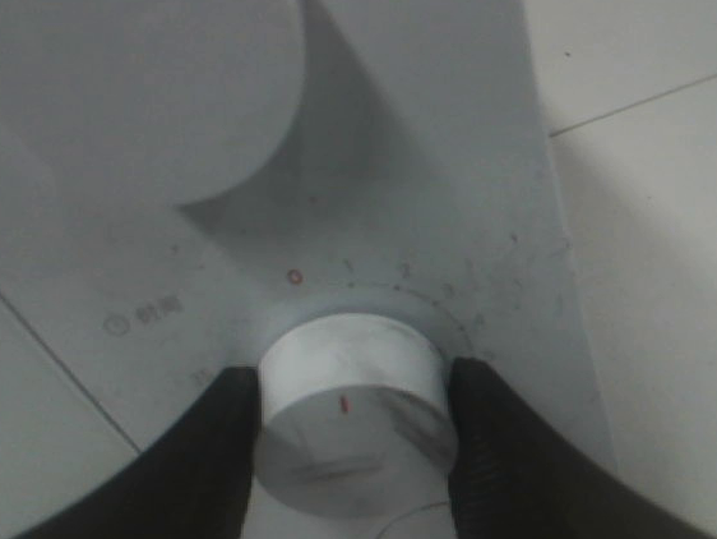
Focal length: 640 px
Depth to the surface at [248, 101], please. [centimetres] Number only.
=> 7.6
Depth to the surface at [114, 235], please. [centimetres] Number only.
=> 10.3
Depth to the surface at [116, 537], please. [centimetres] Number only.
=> 6.6
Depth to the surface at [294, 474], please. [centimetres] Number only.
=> 11.4
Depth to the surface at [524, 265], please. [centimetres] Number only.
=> 11.6
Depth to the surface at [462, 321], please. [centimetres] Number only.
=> 12.1
